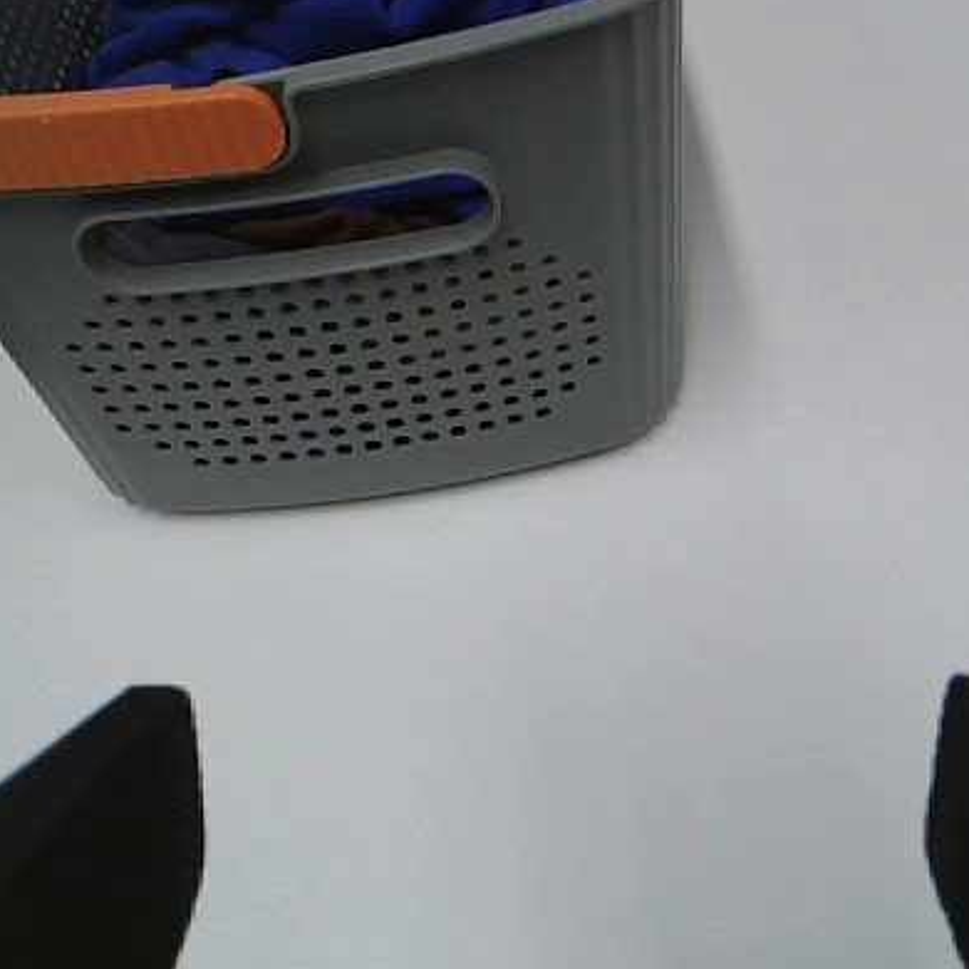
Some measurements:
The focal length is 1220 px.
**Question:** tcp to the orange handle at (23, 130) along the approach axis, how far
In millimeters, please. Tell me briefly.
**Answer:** 220 mm ahead.

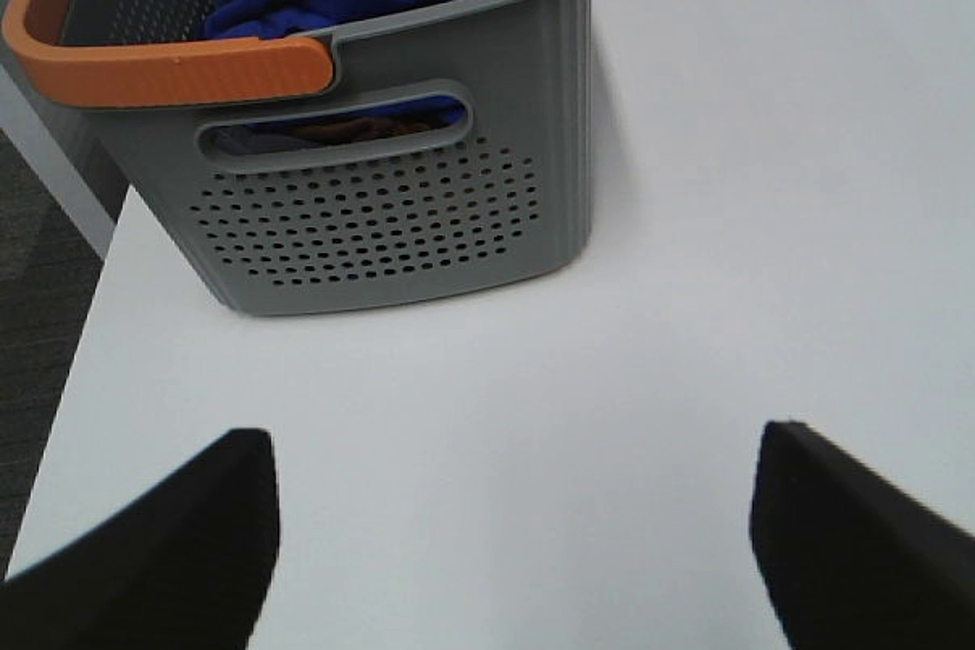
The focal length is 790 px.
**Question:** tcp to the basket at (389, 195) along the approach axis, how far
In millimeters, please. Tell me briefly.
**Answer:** 274 mm ahead.

